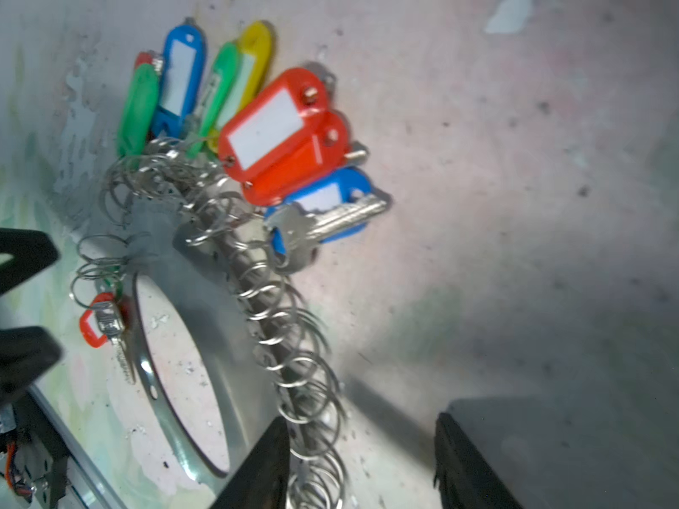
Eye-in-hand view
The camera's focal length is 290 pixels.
Estimate the camera's range to the point at <345, 416>.
Around 11.0 centimeters.
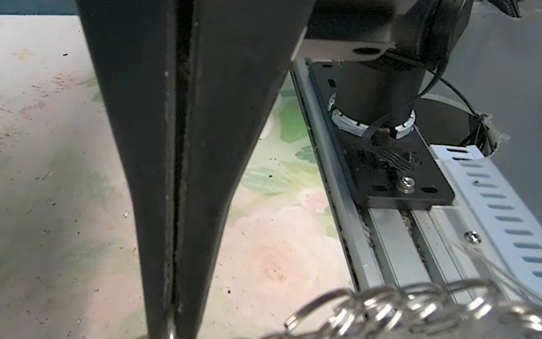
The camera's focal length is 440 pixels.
Estimate the camera's range to the point at <386, 4>.
Around 9.8 centimeters.
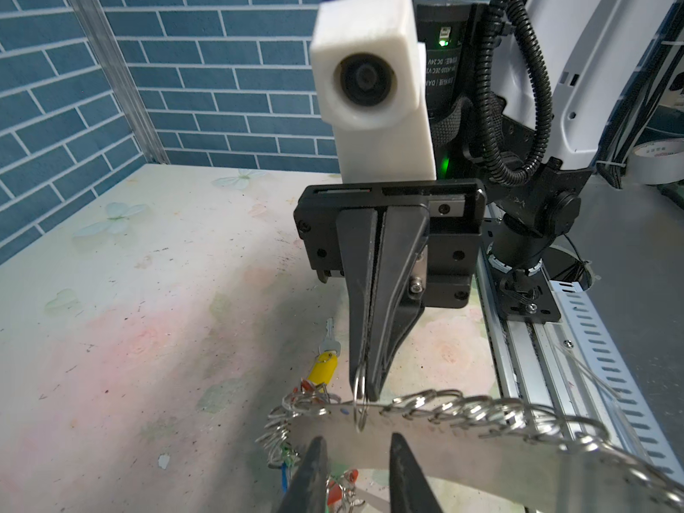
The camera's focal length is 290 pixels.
Estimate the camera's range to the point at <124, 420>.
Around 28.0 centimeters.
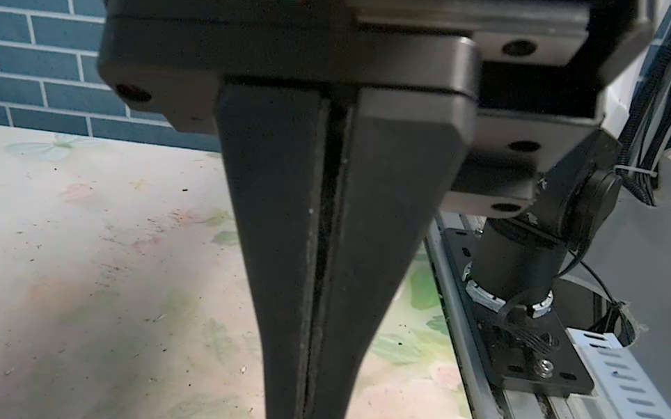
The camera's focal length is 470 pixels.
Estimate the camera's range to the point at <131, 66>.
Around 7.2 centimeters.
